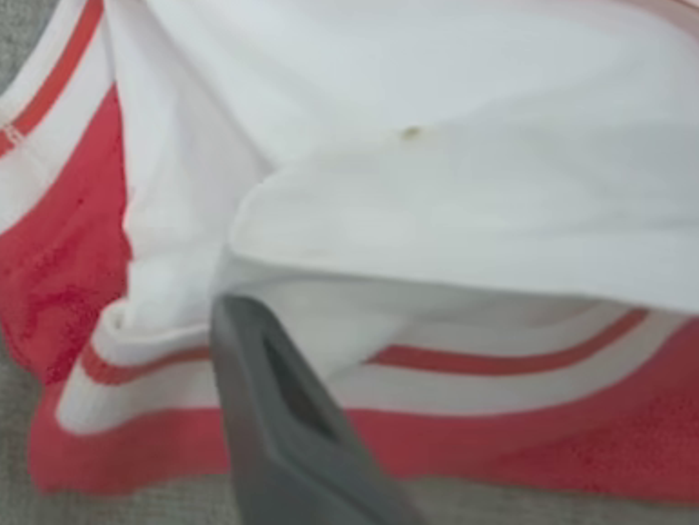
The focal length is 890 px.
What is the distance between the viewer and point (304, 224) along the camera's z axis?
0.399 feet

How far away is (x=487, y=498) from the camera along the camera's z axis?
158 mm

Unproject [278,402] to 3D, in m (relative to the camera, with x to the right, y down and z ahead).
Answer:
(-0.007, 0.014, 0.089)

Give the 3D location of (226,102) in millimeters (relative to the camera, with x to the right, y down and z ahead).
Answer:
(-19, -25, 143)

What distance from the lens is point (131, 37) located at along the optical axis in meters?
0.146

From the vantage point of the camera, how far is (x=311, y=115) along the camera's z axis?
147 mm

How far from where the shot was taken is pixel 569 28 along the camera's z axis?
178mm

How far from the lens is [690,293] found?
0.444ft

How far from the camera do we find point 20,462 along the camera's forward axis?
4.54 inches

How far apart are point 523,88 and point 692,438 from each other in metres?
0.072

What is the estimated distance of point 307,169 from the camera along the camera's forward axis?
124 mm

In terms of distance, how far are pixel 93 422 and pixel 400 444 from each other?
0.053 m

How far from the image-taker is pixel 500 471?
16.0cm

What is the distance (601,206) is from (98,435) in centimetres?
7.5

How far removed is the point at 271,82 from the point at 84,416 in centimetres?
6.4

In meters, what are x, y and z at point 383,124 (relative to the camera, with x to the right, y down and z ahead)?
(0.005, -0.022, 0.150)

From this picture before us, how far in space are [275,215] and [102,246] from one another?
2.6 cm
